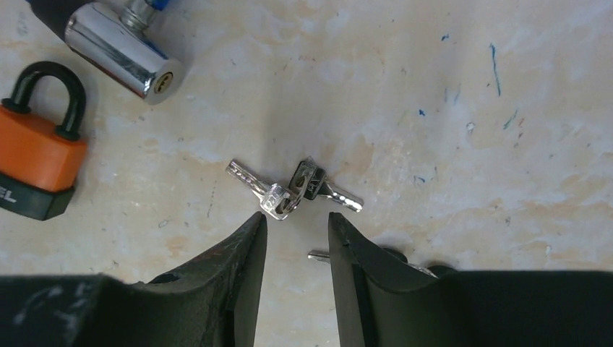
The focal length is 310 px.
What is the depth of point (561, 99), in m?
0.150
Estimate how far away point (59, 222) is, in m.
0.174
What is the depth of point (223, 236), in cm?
17.4
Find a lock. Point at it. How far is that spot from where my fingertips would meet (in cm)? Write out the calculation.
Where the fingertips would meet: at (298, 218), depth ≈ 14.9 cm
Lock: at (43, 147), depth ≈ 14.3 cm
Forward = object depth - fingertip depth = 14.3 - 14.9 = -0.6 cm
Right of the fingertips ≈ -11.8 cm
Down from the fingertips ≈ -3.3 cm
Distance = sqrt(forward^2 + right^2 + down^2) = sqrt((-0.6)^2 + (-11.8)^2 + (-3.3)^2) = 12.3 cm
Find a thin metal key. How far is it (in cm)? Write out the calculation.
Position in the image: (277, 199)
Edge pixels: (227, 168), (291, 210)
Apparent size = sqrt((291 - 227)^2 + (210 - 168)^2) = 77 px
Physical size ≈ 4.0 cm
Distance = focal length * physical size / apparent size = 310 * 4.0 / 77 = 16.1 cm
